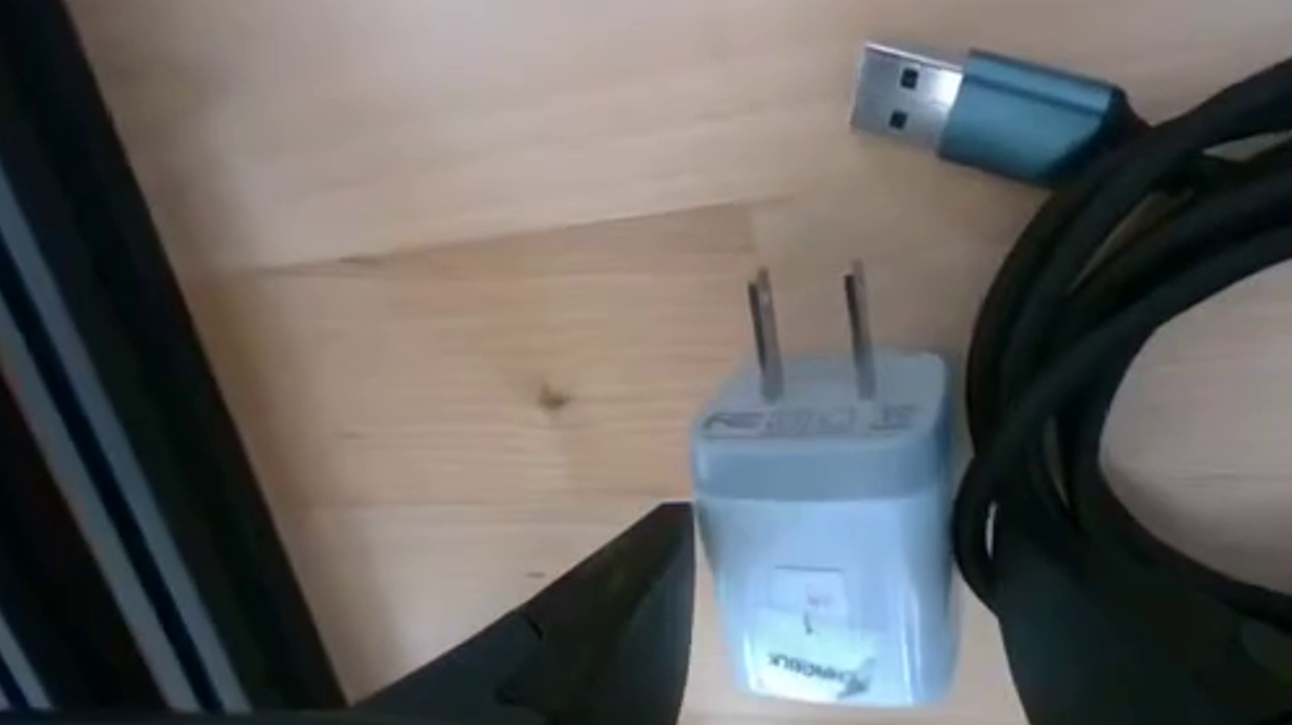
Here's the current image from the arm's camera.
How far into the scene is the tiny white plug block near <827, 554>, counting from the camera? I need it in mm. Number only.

99

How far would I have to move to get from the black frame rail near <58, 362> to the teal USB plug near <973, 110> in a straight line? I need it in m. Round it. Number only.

0.15

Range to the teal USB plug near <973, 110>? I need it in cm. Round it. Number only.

10

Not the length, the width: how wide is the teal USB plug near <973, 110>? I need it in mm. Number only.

13

